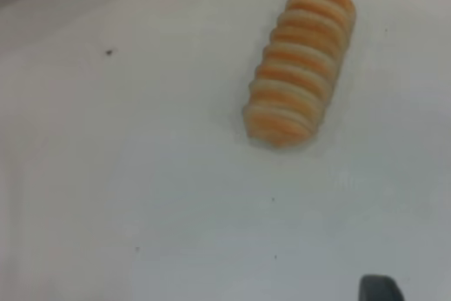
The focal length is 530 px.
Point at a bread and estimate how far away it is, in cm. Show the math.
Pixel: (293, 85)
Edge pixels: (263, 50), (335, 78)
Apparent size = √((335 − 263)² + (78 − 50)²) = 77 px
Physical size ≈ 6.2 cm
Distance from the camera = focal length × physical size / apparent size = 530 × 6.2 / 77 = 42.7 cm
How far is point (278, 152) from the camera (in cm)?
42.9
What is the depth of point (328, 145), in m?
0.431
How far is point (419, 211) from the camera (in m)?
0.414
